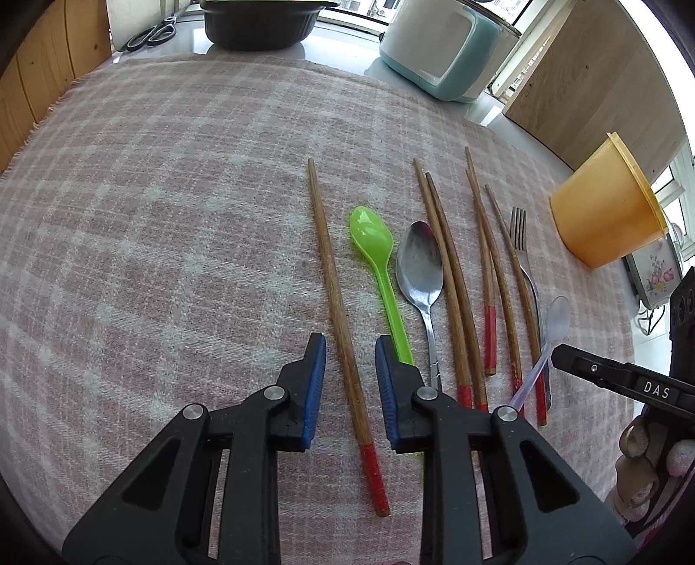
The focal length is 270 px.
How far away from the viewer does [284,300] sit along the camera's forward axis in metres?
0.133

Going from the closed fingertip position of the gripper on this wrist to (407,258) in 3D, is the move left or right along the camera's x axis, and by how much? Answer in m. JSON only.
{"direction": "right", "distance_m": 0.035}

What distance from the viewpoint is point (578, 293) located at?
0.732 feet

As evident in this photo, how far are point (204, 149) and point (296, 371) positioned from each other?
0.159m

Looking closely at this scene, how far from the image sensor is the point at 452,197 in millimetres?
202

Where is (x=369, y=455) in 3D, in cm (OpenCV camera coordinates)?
(1.0, 8.8, 10.8)

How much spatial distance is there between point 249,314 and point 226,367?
2.9 centimetres

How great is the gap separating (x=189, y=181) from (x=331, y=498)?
0.654ft

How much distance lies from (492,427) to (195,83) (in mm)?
321

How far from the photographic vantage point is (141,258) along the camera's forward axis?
115 mm

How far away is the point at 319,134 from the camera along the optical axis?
186mm

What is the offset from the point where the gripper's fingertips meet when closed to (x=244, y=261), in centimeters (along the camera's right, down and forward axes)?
(-5.5, -4.2, 0.3)

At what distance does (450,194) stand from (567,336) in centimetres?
18.1

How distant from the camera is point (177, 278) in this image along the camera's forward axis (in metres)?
0.119

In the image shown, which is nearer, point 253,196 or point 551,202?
point 253,196

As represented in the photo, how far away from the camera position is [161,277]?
11.6 centimetres

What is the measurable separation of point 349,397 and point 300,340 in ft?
0.122

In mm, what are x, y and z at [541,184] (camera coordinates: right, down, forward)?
(265, -123, 282)

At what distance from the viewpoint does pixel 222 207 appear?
140 mm

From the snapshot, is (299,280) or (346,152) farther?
(346,152)

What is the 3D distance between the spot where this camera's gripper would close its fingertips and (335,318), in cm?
1.5

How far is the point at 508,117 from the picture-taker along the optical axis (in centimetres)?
35.7

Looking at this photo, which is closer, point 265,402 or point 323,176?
point 265,402

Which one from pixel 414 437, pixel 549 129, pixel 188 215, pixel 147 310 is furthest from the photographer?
pixel 549 129

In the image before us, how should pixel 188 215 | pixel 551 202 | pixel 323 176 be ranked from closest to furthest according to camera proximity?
pixel 188 215 → pixel 323 176 → pixel 551 202

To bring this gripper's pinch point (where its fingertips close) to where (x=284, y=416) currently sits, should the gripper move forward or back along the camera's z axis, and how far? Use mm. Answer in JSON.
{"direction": "back", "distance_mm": 59}

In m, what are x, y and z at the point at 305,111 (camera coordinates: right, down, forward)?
(-0.036, -0.137, 0.193)
